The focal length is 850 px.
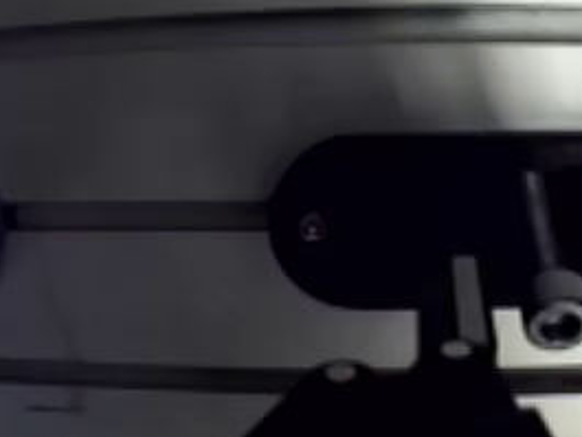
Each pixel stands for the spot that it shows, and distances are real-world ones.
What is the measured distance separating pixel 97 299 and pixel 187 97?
66 millimetres

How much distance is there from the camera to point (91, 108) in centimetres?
22.5

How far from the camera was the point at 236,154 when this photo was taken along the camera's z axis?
8.77 inches

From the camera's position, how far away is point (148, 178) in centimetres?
22.8

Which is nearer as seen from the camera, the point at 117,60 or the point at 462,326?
the point at 462,326

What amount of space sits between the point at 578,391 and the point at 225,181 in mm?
117

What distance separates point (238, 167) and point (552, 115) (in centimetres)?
8.3

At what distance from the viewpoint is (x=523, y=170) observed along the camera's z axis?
7.92 inches

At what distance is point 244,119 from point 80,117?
47 millimetres

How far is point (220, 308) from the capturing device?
0.237 m

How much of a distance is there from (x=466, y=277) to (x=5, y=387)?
164mm

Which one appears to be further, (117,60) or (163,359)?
(163,359)

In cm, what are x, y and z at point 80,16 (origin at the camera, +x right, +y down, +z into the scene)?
(-5.8, -5.4, 21.8)

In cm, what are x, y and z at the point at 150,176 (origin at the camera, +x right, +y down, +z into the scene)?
(-3.8, -1.1, 22.8)

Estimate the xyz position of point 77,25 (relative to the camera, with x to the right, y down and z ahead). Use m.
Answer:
(-0.059, -0.052, 0.223)

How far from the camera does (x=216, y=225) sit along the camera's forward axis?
23.5 centimetres

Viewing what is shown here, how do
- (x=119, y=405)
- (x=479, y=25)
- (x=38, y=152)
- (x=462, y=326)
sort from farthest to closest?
(x=119, y=405), (x=38, y=152), (x=479, y=25), (x=462, y=326)

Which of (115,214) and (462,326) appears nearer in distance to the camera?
(462,326)

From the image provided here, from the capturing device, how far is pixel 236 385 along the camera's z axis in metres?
0.248

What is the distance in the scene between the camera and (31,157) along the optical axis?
0.232 m

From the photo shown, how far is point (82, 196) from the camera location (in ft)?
0.765

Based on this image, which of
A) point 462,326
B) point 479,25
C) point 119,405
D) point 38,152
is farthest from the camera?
point 119,405

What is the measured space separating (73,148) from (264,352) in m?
0.079
